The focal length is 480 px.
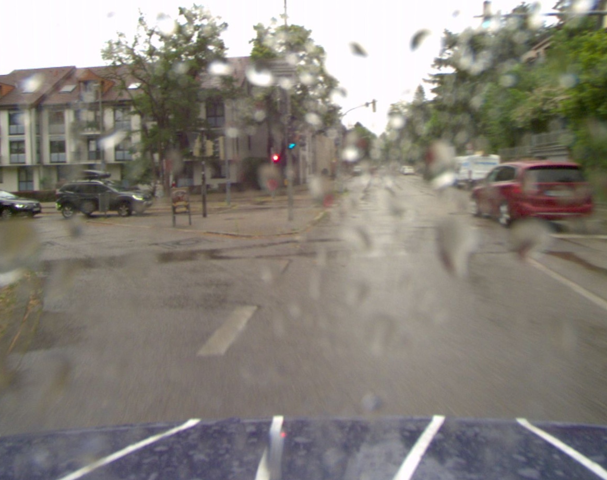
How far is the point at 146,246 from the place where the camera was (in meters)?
12.1

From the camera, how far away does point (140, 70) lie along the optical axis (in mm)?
32510

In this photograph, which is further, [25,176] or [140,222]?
[25,176]

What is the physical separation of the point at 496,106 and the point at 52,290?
115 feet

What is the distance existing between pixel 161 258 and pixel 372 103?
2276cm

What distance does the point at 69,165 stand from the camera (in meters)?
43.9

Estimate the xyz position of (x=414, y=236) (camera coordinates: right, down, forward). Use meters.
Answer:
(2.60, -0.13, 11.55)

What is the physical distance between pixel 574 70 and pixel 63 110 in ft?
134

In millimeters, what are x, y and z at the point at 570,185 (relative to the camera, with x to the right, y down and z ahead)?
(5575, -1175, 10256)

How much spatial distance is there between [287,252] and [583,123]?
21670 millimetres

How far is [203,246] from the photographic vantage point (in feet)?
38.3

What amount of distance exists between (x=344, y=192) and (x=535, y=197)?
20.3 meters

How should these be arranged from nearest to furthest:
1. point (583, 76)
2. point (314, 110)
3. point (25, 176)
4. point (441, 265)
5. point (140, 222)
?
point (441, 265)
point (140, 222)
point (583, 76)
point (314, 110)
point (25, 176)

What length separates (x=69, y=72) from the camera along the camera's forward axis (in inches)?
1796

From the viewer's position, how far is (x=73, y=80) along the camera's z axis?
149 feet

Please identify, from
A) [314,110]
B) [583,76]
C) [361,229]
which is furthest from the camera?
[314,110]

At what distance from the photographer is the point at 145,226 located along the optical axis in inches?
669

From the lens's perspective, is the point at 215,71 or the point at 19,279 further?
the point at 215,71

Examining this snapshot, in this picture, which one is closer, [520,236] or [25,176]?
[520,236]

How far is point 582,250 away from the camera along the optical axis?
30.8ft

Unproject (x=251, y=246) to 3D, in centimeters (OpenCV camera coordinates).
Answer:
(-125, 12, 1114)

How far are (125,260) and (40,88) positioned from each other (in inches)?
1641

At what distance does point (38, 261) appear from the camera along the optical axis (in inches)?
429
